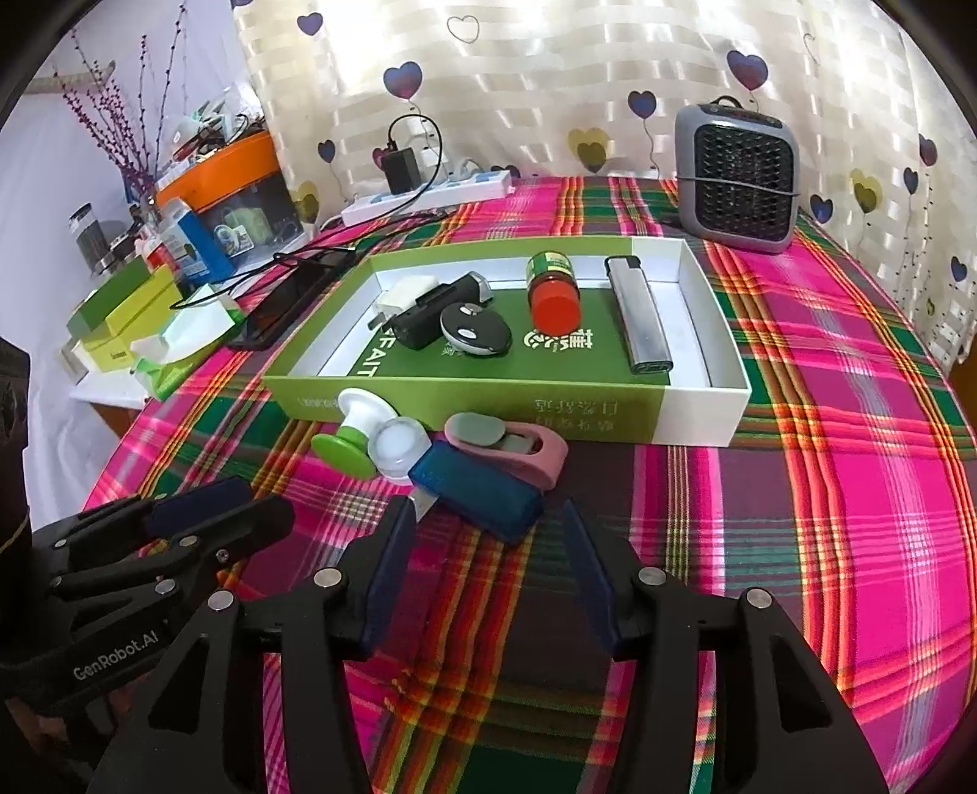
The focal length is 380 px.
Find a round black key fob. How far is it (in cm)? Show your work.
Pixel: (475, 330)
Opposite edges: (440, 321), (511, 339)
Apparent size = √((511 − 440)² + (339 − 321)²) = 73 px
Real size ≈ 4.0 cm
Distance = focal length × real size / apparent size = 380 × 4.0 / 73 = 20.8 cm
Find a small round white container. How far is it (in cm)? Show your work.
Pixel: (400, 449)
Opposite edges: (378, 469), (417, 421)
Apparent size = √((417 − 378)² + (469 − 421)²) = 62 px
Real size ≈ 2.7 cm
Distance = focal length × real size / apparent size = 380 × 2.7 / 62 = 16.5 cm
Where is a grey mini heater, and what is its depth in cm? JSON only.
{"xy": [736, 178], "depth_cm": 21.4}
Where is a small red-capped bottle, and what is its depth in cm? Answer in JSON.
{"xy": [552, 293], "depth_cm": 19.2}
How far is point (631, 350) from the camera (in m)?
0.178
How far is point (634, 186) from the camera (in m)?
0.418
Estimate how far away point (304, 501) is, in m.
0.166
